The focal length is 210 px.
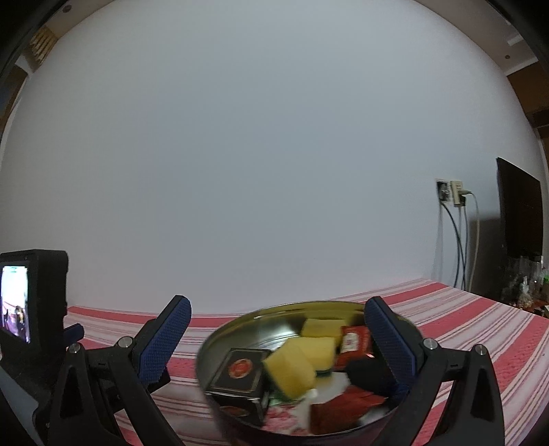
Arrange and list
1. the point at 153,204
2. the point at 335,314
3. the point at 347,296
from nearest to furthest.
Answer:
1. the point at 335,314
2. the point at 153,204
3. the point at 347,296

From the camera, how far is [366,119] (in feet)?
1.600

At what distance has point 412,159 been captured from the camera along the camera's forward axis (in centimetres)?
52.2

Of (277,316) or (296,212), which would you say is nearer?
(277,316)

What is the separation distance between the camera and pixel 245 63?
0.414 meters

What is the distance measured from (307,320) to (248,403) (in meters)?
0.200

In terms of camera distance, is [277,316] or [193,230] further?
[193,230]

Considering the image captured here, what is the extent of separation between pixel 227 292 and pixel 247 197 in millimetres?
226

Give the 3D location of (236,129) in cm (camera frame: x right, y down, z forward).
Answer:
(-8.7, -23.1, 44.4)

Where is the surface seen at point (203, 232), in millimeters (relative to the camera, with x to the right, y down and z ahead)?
(-159, 4, 460)

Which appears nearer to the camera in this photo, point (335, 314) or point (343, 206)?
point (335, 314)

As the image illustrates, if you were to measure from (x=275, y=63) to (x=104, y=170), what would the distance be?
506 mm

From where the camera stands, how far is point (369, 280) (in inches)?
21.64

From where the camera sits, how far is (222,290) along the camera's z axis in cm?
48.1

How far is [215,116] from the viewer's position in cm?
42.9

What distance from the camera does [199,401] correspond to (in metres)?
0.194

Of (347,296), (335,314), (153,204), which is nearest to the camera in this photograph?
(335,314)

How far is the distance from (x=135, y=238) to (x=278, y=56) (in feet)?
1.920

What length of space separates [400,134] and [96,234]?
2.872 ft

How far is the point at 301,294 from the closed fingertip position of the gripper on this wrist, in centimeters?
41.9

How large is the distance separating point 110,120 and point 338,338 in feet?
2.231

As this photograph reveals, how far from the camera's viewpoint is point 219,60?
39.8 centimetres

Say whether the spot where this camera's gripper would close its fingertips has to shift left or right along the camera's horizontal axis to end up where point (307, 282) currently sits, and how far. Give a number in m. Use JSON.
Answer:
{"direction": "right", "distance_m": 0.082}

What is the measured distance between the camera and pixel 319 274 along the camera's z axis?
52.6 centimetres

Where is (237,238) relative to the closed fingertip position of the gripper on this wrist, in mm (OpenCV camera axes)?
(-85, -18, 349)

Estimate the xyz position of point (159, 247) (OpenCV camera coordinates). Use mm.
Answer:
(-264, 39, 437)

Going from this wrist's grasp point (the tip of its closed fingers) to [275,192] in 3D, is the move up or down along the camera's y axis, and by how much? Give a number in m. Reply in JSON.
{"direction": "up", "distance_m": 0.123}
